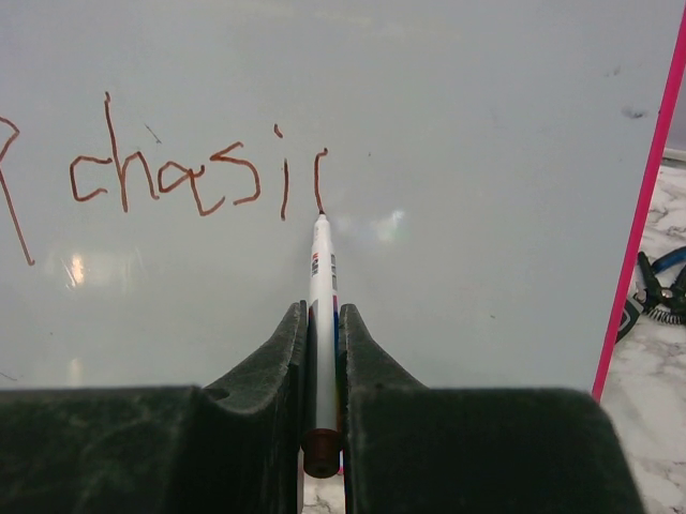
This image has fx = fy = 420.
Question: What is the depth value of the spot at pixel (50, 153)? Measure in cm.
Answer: 20.5 cm

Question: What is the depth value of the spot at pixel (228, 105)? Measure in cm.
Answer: 19.0 cm

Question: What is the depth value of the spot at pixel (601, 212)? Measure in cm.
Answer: 19.7 cm

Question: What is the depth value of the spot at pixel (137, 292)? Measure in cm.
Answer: 23.6 cm

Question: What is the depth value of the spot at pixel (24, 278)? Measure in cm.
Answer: 23.7 cm

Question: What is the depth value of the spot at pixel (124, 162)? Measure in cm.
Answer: 20.4 cm

